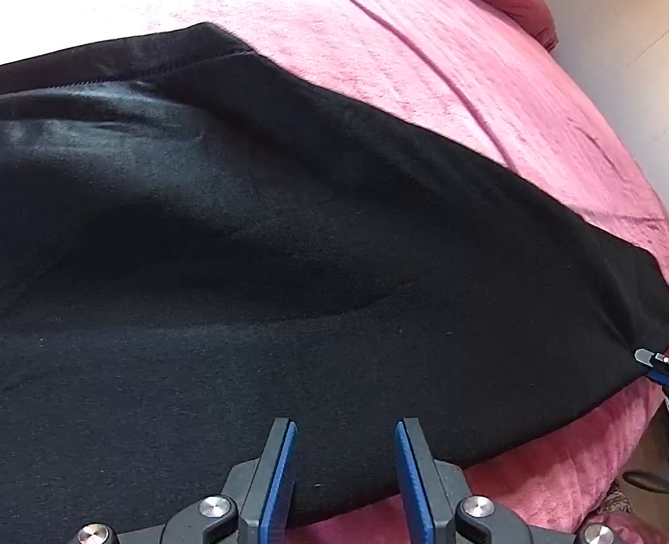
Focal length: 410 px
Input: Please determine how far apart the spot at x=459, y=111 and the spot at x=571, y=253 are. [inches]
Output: 6.7 in
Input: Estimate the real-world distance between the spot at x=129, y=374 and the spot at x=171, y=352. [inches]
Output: 0.7 in
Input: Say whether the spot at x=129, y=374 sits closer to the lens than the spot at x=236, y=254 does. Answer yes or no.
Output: Yes
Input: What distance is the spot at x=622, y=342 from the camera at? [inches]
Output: 11.6 in
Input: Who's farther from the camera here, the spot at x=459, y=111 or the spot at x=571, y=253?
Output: The spot at x=459, y=111
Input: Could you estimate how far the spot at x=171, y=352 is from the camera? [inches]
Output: 5.3 in
